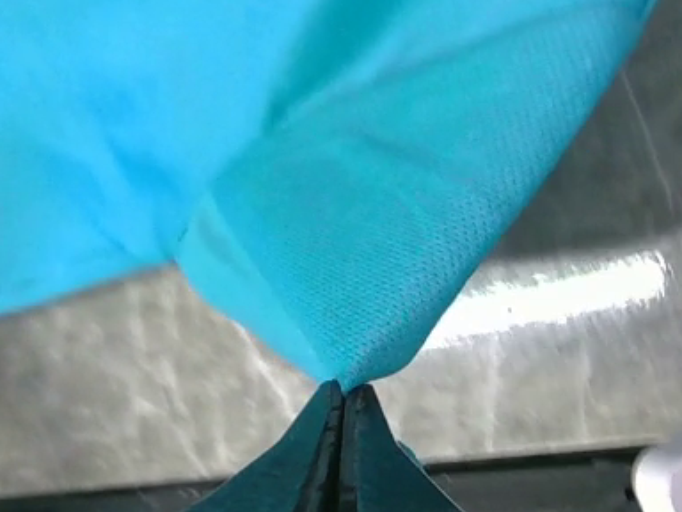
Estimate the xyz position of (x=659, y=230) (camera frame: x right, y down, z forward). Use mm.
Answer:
(104, -8, 225)

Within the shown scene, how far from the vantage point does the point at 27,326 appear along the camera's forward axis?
448 mm

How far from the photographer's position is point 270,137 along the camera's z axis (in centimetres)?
28.8

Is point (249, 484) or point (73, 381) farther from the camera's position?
point (73, 381)

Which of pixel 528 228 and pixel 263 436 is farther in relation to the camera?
pixel 263 436

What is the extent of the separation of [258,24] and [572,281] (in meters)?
0.157

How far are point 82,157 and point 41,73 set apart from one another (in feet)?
0.151

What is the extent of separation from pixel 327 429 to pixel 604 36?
0.149 m

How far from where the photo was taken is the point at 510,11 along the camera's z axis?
22.2 cm

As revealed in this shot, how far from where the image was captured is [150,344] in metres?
0.386

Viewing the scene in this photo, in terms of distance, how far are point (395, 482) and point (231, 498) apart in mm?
21

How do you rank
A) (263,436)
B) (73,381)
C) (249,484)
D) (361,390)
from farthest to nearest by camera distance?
(73,381) > (263,436) > (361,390) > (249,484)

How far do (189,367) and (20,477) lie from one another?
0.237 meters

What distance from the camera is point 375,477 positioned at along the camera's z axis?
9.1cm

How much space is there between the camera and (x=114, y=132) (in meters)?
0.348

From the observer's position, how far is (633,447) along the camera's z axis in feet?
0.813

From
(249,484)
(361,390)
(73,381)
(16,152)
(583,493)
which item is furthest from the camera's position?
(73,381)

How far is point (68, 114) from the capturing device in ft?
1.193

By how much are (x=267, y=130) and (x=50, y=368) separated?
253 mm

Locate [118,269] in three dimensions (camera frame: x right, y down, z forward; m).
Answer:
(-0.119, 0.008, 0.379)

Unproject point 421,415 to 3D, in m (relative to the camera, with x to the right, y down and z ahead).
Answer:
(0.035, 0.069, 0.297)

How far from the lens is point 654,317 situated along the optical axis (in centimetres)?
23.2

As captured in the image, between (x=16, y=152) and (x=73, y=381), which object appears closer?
(x=16, y=152)
